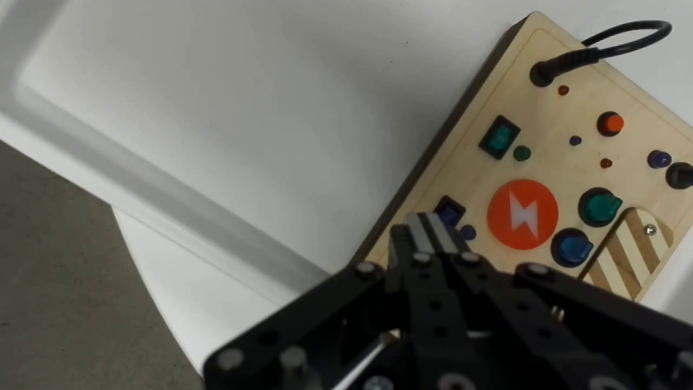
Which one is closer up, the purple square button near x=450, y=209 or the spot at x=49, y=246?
The purple square button near x=450, y=209 is the nearer one.

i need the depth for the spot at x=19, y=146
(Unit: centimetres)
Roughly 21.5 cm from the viewpoint.

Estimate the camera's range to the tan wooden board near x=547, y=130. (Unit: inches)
Estimated at 8.7 in.

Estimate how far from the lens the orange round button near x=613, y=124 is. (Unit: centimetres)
Around 21.8 cm.

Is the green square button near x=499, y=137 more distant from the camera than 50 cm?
No.

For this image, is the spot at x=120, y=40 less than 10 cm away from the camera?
No.

